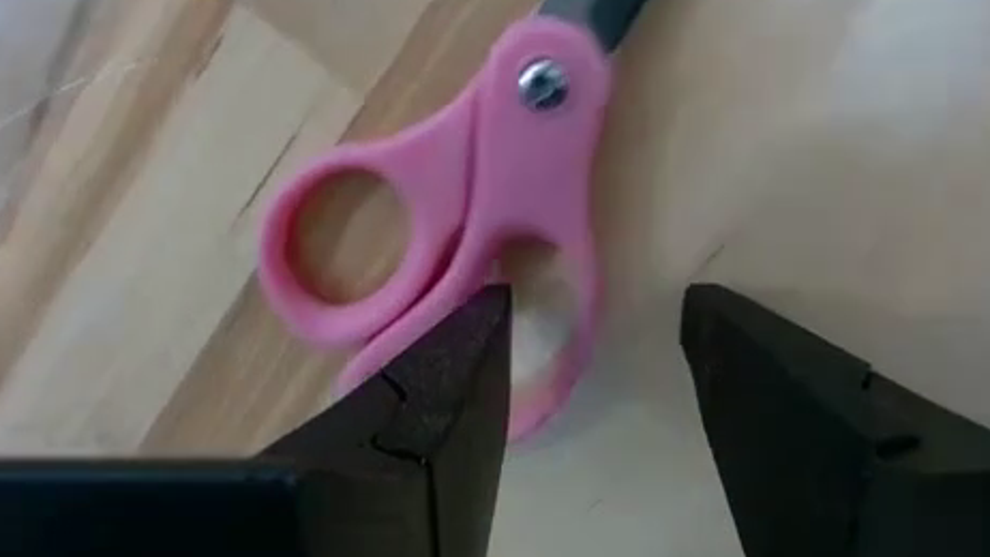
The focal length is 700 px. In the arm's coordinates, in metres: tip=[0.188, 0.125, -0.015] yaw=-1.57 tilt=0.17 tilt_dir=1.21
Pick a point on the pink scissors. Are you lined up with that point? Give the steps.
Pink scissors: at (472, 215)
Spot straight below the gripper: (606, 310)
Error right in the image ≈ -0.018 m
Error up in the image ≈ 0.019 m
Image right, in the arm's axes = (cos(yaw), sin(yaw)) = (cos(-1.57), sin(-1.57)) = (0.001, -1.000)
Image up, in the arm's axes = (-sin(yaw), cos(yaw)) = (1.000, 0.001)
Move = error right * image right + error up * image up = -0.018 * (0.001, -1.000) + 0.019 * (1.000, 0.001) = (0.019, 0.018) m
New position = tip + move = (0.188, 0.125) + (0.019, 0.018) = (0.207, 0.143) m
Length of the move = sqrt(0.019^2 + 0.018^2) = 0.026 m
Lined up (within 0.02 m)? 0.026 >= 0.02, so no
